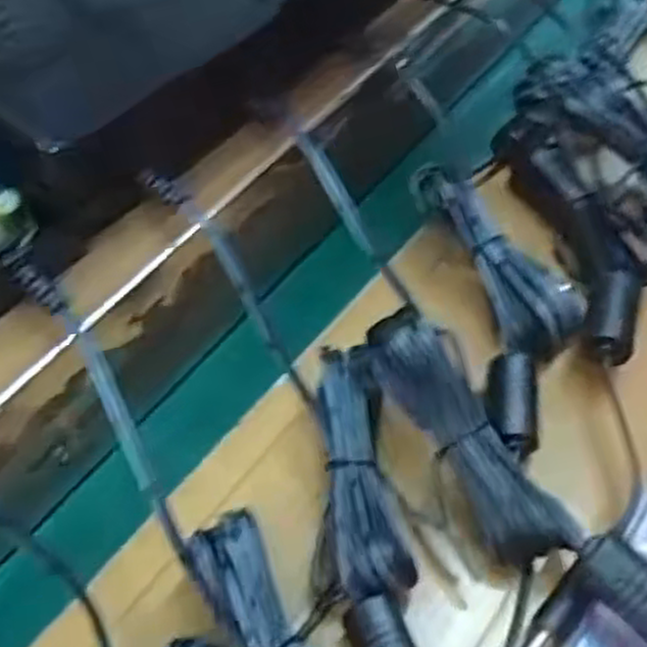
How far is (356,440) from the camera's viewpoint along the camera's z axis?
0.219 metres

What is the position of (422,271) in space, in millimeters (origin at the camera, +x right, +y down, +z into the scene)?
(34, -18, 281)

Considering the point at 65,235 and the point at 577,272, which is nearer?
the point at 65,235

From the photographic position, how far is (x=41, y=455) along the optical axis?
8.19 inches

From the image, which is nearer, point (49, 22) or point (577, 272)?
point (49, 22)

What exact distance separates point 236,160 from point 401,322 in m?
0.069

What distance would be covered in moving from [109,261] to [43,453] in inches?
2.13

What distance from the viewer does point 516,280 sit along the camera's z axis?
0.825 ft

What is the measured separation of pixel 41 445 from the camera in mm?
206

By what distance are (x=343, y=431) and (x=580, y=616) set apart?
2.86 inches

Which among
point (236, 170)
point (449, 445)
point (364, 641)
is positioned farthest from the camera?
point (236, 170)

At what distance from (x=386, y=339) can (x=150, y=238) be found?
7.1cm

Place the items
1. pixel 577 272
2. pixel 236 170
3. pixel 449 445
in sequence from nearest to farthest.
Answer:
pixel 449 445
pixel 236 170
pixel 577 272

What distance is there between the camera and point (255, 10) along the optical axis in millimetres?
236

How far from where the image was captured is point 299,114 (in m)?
0.253

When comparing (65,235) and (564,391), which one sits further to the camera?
(564,391)

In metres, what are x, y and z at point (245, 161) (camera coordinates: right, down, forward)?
(-0.023, -0.048, 0.237)

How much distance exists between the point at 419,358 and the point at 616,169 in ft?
0.474

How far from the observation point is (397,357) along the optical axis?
22.0 cm

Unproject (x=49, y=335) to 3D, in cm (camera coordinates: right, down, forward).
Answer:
(-7.1, 0.3, 20.3)

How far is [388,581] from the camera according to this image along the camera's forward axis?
7.74 inches

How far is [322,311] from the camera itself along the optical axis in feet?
0.930

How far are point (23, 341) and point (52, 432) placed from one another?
1.02 inches
